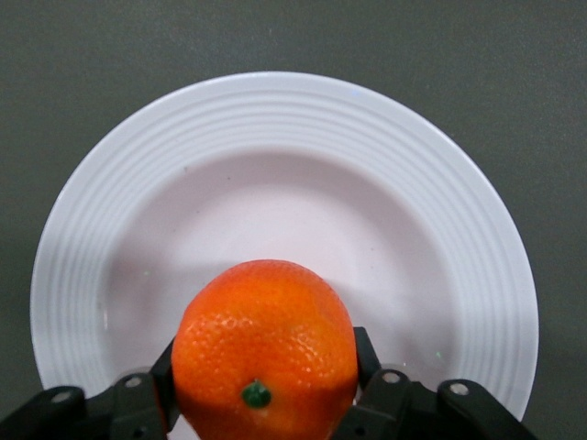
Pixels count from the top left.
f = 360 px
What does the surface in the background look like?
It is a plain, dark grey-green surface.

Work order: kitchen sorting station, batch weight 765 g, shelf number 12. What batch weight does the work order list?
765 g

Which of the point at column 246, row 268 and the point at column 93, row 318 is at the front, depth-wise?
The point at column 246, row 268

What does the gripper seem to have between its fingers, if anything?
It has an orange fruit with a small green stem spot between its fingers.

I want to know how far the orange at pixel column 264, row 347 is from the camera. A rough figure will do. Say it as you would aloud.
Eleven centimetres

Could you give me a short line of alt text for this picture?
A bright citrus fruit between two black gripper fingers, above a round white dish.

